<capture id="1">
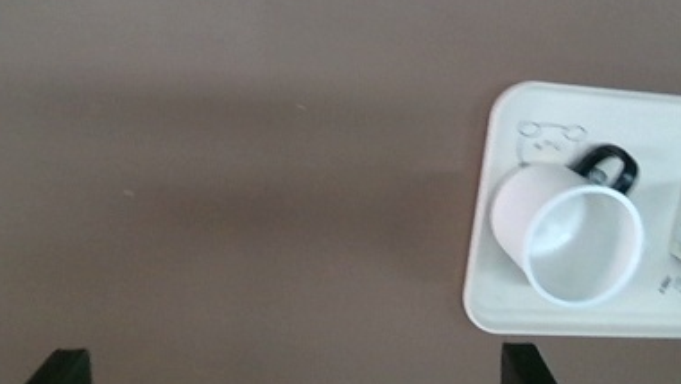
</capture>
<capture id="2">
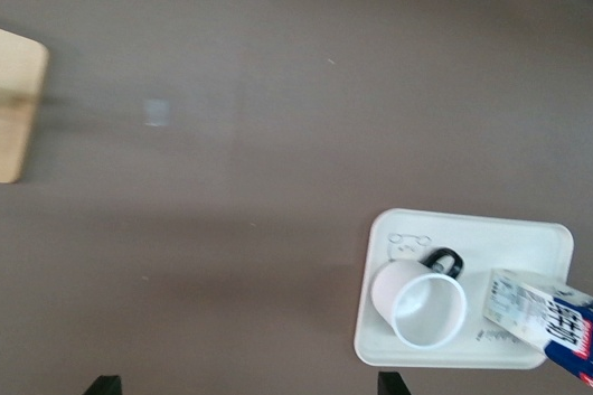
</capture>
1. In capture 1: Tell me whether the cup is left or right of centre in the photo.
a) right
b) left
a
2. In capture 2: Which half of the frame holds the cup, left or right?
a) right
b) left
a
